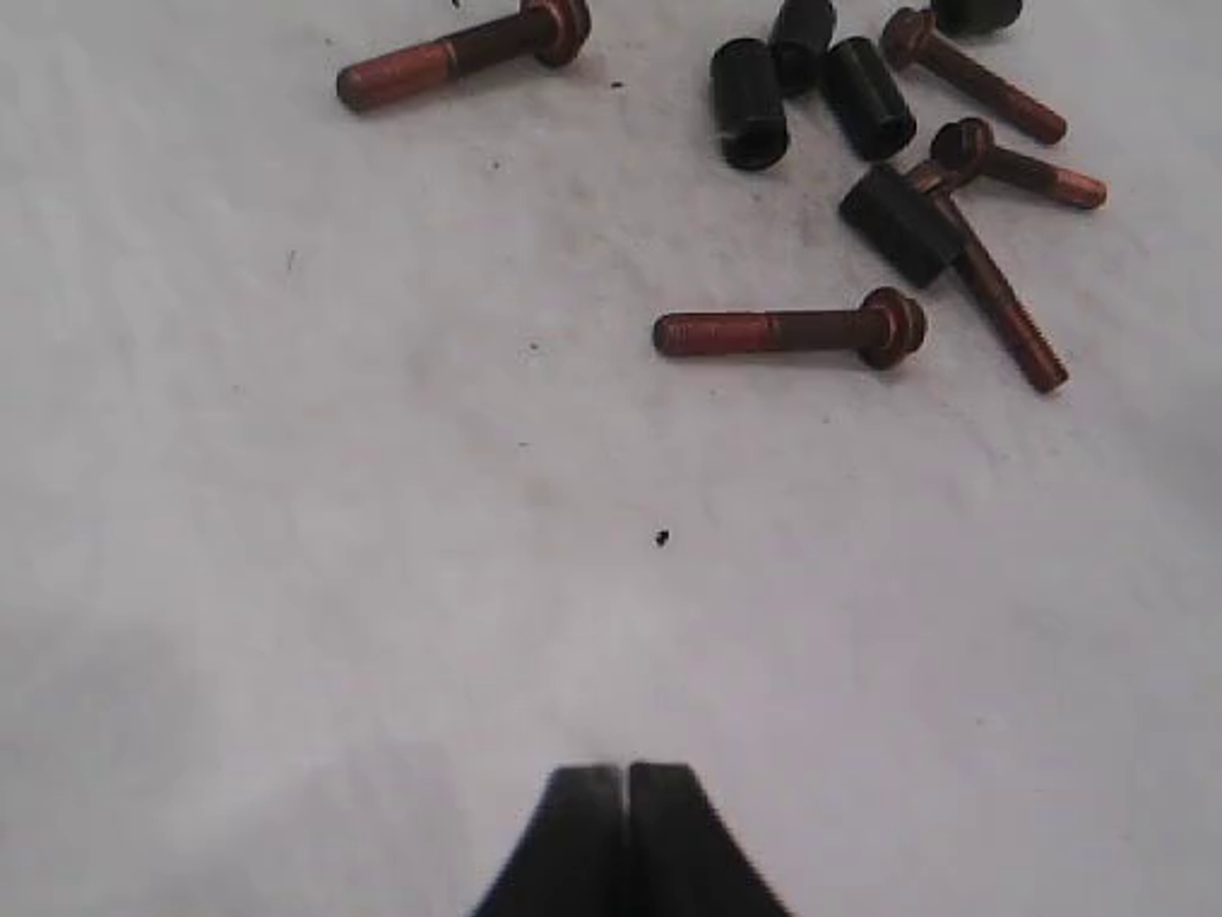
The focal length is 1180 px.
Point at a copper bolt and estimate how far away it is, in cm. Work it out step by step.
Location: (929, 179)
Edges: (920, 164), (1052, 390)
Span in the image = √((1052 - 920)² + (390 - 164)²) = 262 px
Physical span ≈ 7.3 cm
Distance = focal length · physical span / span in the image = 1180 · 7.3 / 262 = 32.9 cm
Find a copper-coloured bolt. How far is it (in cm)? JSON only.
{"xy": [912, 42], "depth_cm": 37.1}
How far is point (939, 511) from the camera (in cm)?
28.0
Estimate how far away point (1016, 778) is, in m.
0.25
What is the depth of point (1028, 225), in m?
0.37
